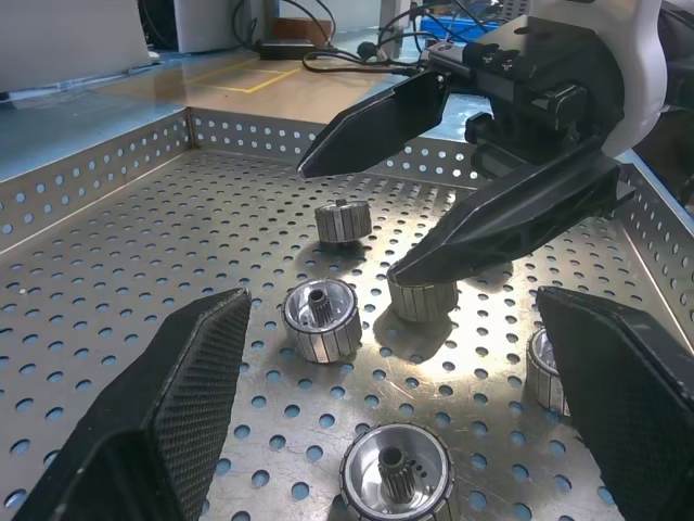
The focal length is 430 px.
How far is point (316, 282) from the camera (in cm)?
20.2
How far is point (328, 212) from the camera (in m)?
0.265
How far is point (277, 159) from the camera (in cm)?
41.3
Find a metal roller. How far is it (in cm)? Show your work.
Pixel: (319, 309)
Endpoints: (314, 279), (328, 361)
Apparent span = sqrt((328 - 314)^2 + (361 - 279)^2) = 83 px
Real span: about 3.9 cm
Distance from the camera = focal length * real span / apparent span = 430 * 3.9 / 83 = 20.2 cm
